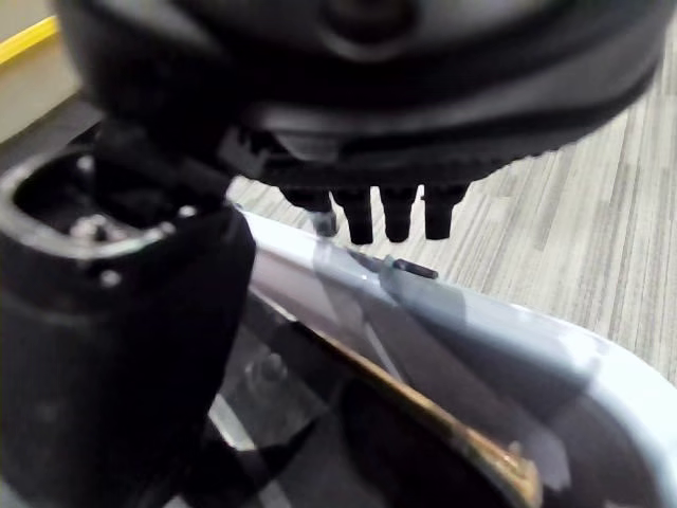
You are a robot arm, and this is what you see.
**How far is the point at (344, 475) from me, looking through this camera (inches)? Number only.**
3.8

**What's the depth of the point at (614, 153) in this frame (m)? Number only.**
0.768

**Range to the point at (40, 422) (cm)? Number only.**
5.0

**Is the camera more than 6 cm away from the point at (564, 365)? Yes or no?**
yes

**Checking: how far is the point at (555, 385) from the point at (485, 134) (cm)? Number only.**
8.4

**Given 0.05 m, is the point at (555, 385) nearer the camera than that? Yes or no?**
no

